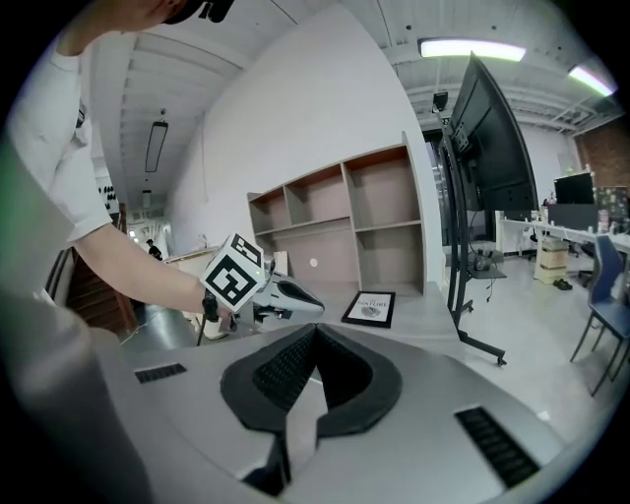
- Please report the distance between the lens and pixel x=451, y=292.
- 0.939 m
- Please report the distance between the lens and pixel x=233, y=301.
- 0.170 m
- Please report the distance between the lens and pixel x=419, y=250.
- 0.560 m
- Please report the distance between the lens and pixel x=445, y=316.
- 0.334 m
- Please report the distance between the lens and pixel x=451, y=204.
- 0.851 m
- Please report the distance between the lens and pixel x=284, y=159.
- 0.796 m
